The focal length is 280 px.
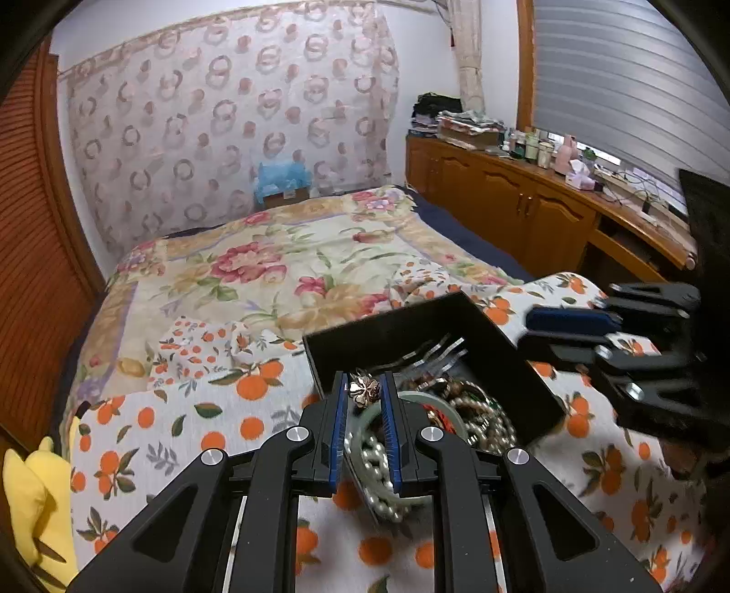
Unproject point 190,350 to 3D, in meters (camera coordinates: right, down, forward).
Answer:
(-0.401, 0.092, 0.555)

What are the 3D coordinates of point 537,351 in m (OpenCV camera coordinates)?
(0.090, 0.021, 0.126)

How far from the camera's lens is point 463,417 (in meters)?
0.18

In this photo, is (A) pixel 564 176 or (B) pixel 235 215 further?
(B) pixel 235 215

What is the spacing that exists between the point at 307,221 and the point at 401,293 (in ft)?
2.17

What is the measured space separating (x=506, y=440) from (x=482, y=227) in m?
1.63

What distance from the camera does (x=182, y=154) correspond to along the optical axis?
1.30m

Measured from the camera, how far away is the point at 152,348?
0.58 metres

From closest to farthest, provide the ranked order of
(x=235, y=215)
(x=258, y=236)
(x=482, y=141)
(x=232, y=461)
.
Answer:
1. (x=232, y=461)
2. (x=258, y=236)
3. (x=482, y=141)
4. (x=235, y=215)

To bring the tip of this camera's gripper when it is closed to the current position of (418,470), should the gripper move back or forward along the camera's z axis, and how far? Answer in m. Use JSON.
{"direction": "back", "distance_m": 0.061}

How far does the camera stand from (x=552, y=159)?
3.864ft

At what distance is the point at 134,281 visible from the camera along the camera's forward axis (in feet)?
2.58

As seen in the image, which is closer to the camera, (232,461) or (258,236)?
(232,461)

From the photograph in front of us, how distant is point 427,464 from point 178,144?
2002mm

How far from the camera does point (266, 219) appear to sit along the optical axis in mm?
1138

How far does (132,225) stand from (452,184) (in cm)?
221.0

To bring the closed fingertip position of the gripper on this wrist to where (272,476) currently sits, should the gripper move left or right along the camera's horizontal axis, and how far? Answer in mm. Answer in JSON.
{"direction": "left", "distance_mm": 24}

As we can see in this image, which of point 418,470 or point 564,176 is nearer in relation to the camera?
point 418,470

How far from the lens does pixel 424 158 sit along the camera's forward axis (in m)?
1.81

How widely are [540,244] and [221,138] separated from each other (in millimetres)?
1967

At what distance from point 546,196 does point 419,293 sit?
102.1cm

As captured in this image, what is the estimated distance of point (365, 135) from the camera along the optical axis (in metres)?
1.73

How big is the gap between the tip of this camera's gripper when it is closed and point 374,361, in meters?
0.09

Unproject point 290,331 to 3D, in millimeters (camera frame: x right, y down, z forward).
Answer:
(-172, 48, 636)

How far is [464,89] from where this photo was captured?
1455mm

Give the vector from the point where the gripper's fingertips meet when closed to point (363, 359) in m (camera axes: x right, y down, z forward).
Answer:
(0.000, 0.002, 0.080)

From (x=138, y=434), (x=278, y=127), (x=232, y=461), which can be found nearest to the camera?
(x=232, y=461)
